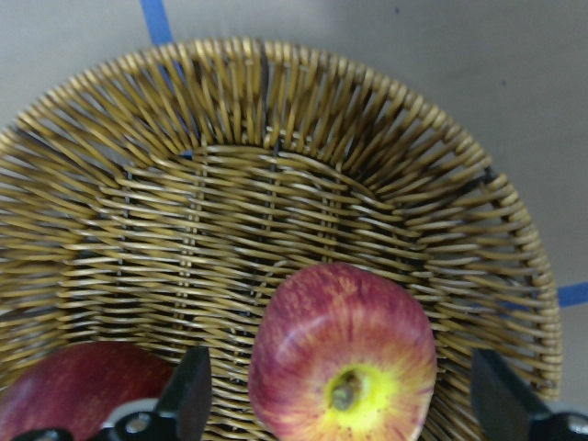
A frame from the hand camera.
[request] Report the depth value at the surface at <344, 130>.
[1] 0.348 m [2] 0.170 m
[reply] [2]
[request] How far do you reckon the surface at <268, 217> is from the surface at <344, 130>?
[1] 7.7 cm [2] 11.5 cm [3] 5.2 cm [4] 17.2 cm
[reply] [3]
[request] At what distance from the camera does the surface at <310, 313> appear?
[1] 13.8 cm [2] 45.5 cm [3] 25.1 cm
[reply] [1]
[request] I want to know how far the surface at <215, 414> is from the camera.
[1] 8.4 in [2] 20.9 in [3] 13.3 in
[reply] [1]
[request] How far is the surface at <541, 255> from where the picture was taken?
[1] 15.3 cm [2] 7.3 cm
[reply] [1]
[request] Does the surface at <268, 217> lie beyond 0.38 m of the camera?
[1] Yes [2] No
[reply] [2]
